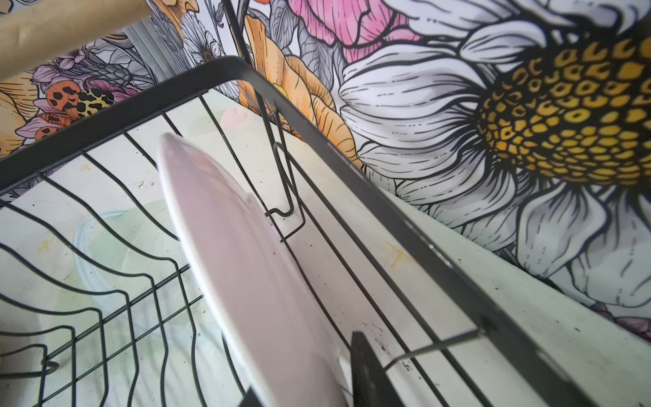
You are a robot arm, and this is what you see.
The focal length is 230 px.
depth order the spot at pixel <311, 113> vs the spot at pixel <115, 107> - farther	spot at pixel <311, 113>
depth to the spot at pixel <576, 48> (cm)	10
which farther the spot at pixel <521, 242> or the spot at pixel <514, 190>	spot at pixel <521, 242>
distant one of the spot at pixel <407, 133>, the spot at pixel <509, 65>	spot at pixel <407, 133>
